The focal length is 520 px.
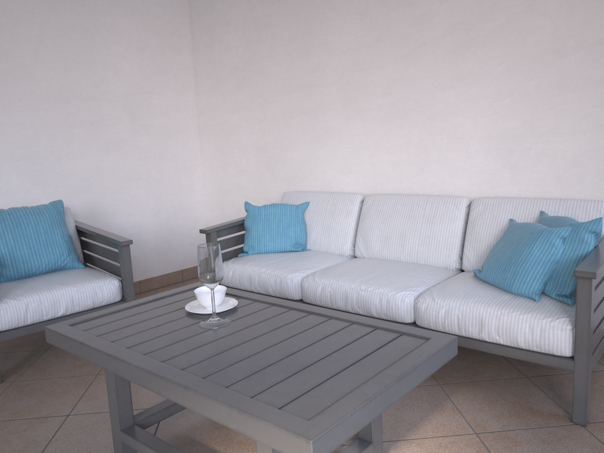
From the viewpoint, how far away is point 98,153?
3715mm

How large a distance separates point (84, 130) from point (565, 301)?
3138mm

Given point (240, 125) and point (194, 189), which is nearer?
point (240, 125)

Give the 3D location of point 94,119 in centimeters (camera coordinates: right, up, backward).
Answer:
(-146, 75, -367)

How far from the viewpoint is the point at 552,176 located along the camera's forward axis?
2.63 meters

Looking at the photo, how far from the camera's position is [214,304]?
1.84 meters

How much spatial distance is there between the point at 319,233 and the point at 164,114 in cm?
171

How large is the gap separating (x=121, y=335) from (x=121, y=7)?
287cm

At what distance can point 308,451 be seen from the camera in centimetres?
109

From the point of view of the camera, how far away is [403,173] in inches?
125

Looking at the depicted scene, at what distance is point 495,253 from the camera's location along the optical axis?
7.79 ft

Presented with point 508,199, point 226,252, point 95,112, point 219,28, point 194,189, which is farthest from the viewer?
point 194,189

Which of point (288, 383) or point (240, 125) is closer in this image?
point (288, 383)

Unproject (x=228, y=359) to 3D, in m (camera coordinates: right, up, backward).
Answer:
(-0.22, -0.39, -1.54)

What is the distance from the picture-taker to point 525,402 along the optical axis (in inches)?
83.7

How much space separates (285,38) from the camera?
143 inches

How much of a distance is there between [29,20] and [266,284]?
227 centimetres

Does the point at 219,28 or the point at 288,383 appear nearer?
the point at 288,383

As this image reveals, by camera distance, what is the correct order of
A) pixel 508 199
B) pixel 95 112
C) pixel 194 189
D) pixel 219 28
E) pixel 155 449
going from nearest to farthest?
pixel 155 449
pixel 508 199
pixel 95 112
pixel 219 28
pixel 194 189

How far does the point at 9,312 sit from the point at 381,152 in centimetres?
223

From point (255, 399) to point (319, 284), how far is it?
142 centimetres

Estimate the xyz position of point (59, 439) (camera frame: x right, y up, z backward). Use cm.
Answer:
(-94, -82, -202)

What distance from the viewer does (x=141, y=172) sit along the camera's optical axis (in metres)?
3.99
